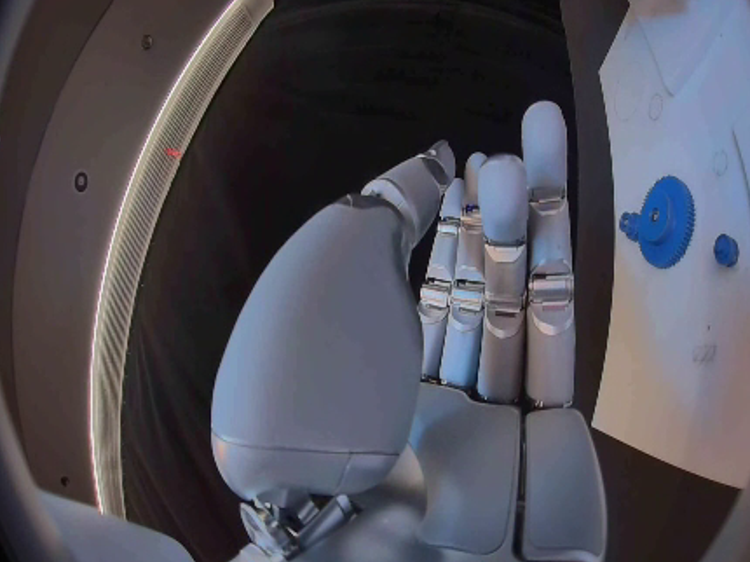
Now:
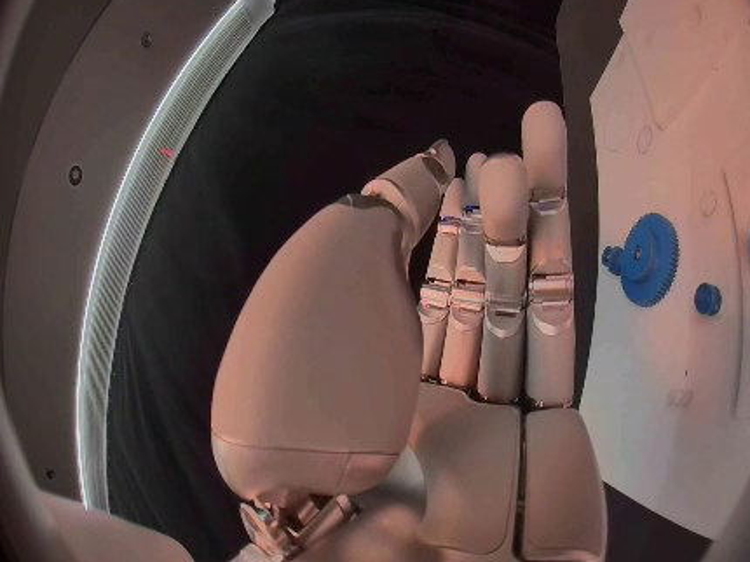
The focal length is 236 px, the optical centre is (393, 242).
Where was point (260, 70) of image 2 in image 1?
[262, 65]
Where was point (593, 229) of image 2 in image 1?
[609, 197]
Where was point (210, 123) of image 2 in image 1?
[213, 120]
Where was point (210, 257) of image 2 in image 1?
[219, 252]
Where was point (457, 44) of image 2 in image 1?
[461, 27]
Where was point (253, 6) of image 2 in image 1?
[252, 1]
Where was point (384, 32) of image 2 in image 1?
[386, 19]
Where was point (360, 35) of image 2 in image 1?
[362, 23]
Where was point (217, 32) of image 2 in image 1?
[217, 30]
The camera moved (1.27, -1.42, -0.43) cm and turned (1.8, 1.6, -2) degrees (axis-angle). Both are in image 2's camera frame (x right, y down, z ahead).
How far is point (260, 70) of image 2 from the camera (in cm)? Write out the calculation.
Same point in image 1: (262, 65)
Lens distortion: too large to triangulate
Depth by eye ≈ 106.0 cm
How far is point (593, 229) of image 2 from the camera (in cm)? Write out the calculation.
Same point in image 1: (609, 197)
Lens distortion: too large to triangulate
Depth by eye ≈ 22.5 cm
